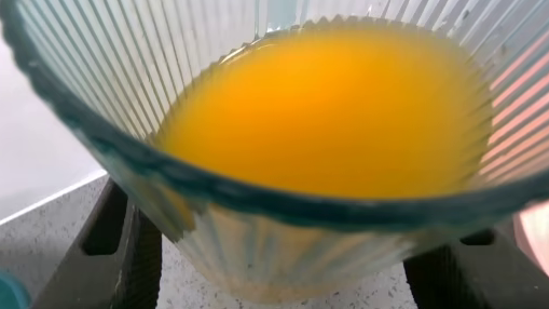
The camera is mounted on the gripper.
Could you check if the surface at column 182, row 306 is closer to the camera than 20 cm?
No

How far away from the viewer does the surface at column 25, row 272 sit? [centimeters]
I'd estimate 31.0 cm.

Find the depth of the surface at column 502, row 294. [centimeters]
Approximately 7.1 cm.

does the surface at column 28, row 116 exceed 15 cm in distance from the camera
Yes

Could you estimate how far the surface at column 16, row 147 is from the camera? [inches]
Close to 11.4 in.

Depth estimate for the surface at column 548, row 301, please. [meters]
Looks like 0.070 m.

